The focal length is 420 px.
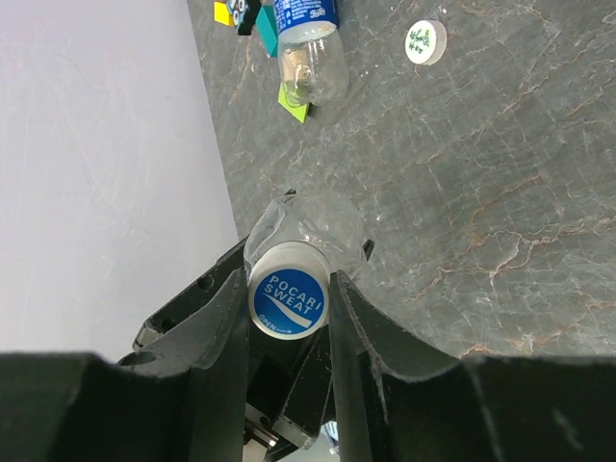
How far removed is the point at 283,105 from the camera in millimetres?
468

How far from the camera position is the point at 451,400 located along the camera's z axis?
0.04 meters

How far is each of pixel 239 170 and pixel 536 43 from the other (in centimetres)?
47.2

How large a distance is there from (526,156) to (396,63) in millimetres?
135

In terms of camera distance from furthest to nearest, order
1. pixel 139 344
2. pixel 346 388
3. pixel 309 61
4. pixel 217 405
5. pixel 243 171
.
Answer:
pixel 243 171 → pixel 309 61 → pixel 139 344 → pixel 346 388 → pixel 217 405

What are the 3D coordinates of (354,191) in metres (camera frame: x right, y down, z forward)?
(0.047, -0.040, 0.420)

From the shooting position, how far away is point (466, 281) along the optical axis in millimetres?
326

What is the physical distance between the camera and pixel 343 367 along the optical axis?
0.11m

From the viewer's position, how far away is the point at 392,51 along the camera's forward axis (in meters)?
0.34

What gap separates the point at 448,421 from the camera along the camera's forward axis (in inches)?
1.78

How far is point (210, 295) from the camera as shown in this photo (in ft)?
0.73

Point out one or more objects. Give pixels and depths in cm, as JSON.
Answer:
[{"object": "white cap", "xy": [289, 300], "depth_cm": 14.3}]

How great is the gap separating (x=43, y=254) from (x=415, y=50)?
616 mm

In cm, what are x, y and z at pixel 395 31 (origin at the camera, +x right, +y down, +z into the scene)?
(7.0, -16.0, 33.4)

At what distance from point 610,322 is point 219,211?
2.139 ft

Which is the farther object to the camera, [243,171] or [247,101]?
[243,171]

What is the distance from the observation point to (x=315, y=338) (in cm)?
23.4

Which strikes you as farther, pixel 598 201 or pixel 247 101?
pixel 247 101
